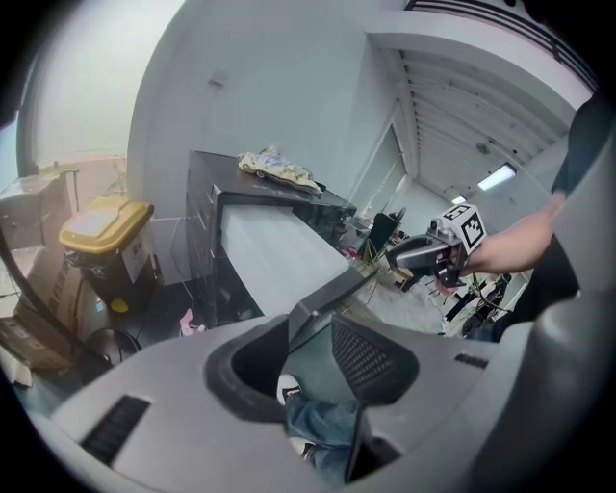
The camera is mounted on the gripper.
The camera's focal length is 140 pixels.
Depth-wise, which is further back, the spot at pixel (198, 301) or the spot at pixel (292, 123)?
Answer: the spot at pixel (292, 123)
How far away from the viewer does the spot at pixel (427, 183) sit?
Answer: 408.3 centimeters
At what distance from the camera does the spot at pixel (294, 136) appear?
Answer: 93.9 centimeters
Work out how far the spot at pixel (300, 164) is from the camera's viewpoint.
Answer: 115.8 centimeters
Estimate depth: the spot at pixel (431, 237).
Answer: 25.2 centimeters
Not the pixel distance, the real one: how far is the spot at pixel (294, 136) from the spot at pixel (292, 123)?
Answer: 9.6 centimeters
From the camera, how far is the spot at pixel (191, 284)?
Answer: 83.1 centimeters
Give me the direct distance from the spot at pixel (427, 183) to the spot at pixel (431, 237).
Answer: 591.5 centimeters
